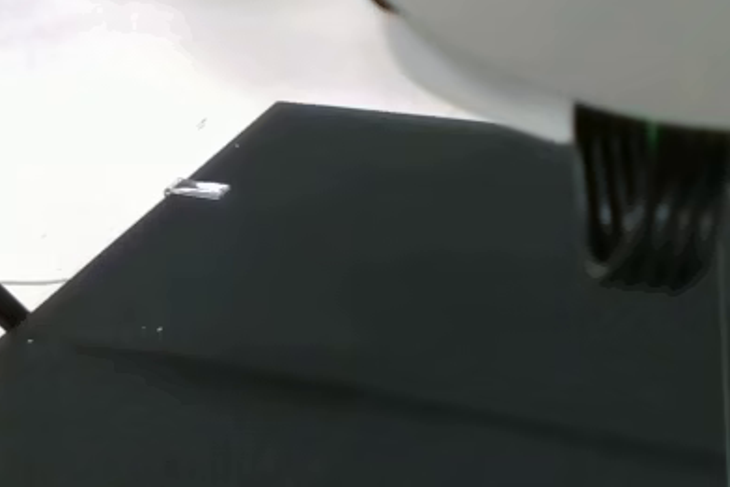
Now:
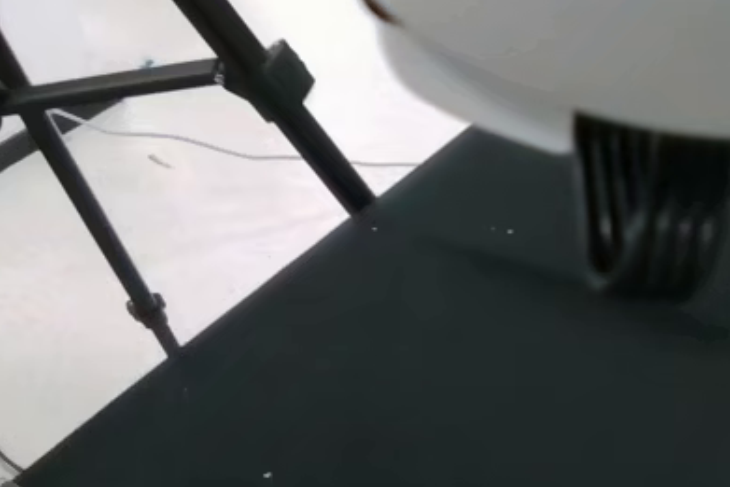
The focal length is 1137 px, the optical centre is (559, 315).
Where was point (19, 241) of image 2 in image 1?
out of view
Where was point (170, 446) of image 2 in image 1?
out of view
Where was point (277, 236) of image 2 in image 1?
out of view
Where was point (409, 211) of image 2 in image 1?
[64, 321]
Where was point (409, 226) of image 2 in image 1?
[65, 335]
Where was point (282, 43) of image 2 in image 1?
out of view
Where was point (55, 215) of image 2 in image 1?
out of view
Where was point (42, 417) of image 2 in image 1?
out of view
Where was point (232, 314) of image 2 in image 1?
out of view
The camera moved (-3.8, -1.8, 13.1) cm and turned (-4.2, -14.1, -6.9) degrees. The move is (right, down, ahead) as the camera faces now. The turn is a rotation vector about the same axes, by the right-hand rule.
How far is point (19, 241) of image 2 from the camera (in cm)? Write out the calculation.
Match in image 1: out of view, so can't triangulate
Depth ~ 210.5 cm
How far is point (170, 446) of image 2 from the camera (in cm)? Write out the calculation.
Match in image 1: out of view, so can't triangulate
Depth ~ 53.5 cm
